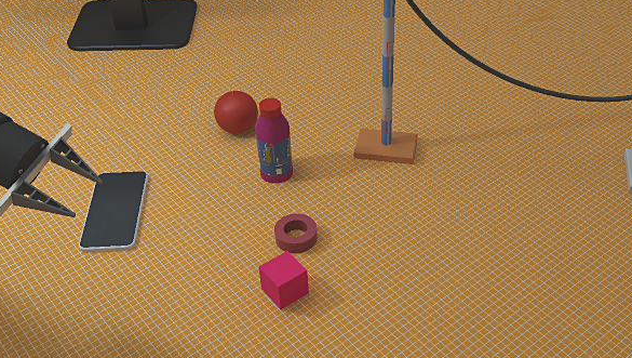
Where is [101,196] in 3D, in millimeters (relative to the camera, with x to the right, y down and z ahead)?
(-306, 25, 1166)

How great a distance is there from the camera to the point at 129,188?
117.5cm

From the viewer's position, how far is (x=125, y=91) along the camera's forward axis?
4.503 ft

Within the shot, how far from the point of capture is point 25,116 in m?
1.330

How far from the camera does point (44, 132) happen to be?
1296mm

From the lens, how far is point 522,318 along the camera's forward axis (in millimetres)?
977

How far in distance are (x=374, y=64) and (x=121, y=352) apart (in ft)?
2.244

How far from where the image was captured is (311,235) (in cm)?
107.4

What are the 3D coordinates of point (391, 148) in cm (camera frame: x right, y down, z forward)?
(11.4, -4.6, 120.9)

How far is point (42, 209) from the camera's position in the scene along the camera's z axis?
2.641ft

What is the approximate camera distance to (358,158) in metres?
1.214

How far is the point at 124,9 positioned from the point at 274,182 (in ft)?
1.680

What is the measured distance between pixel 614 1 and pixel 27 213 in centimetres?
112.9

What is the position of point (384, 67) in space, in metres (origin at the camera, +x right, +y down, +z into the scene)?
(0.095, -0.156, 1.125)

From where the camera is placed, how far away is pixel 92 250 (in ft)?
3.581

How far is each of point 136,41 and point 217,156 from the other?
36.2 centimetres
